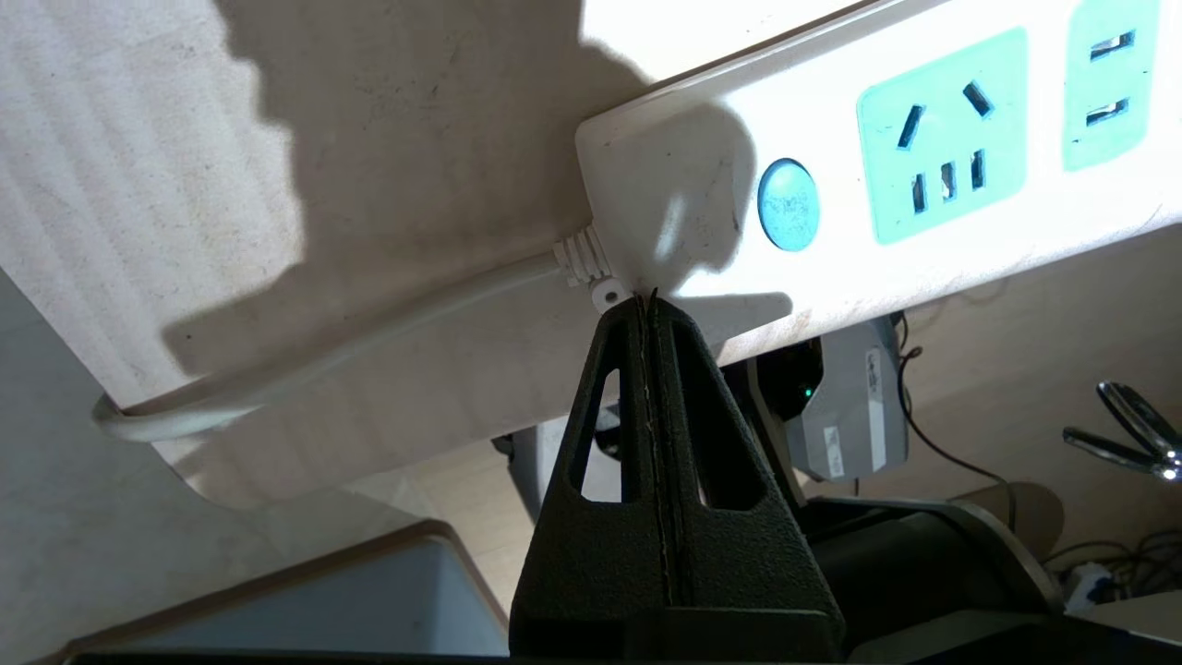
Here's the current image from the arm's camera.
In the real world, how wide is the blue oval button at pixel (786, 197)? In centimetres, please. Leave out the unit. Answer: 1.3
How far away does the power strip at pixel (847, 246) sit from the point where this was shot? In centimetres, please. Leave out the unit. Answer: 13.1
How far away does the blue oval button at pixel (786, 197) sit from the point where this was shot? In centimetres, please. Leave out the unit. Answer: 12.5
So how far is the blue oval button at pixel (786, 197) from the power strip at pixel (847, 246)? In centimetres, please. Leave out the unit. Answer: 1.9
